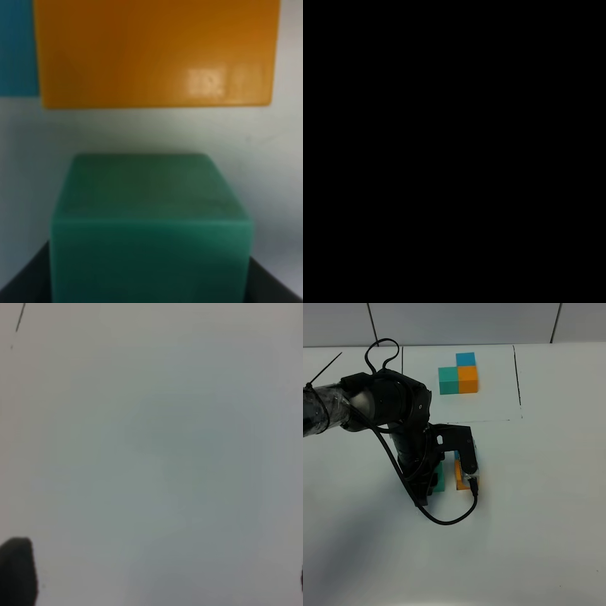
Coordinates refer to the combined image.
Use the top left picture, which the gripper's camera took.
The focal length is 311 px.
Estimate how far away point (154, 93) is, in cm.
6.2
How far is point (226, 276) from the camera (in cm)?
7.0
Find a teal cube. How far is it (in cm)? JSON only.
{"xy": [150, 214], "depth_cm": 6.6}
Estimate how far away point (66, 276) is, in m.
0.069
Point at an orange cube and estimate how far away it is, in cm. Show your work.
Location: (153, 50)
Edge pixels: (37, 54), (275, 54)
Span in pixels = 275 − 37 = 238 px
True span ≈ 4.5 cm
Depth = focal length × true span ÷ span in pixels = 311 × 4.5 ÷ 238 = 5.9 cm
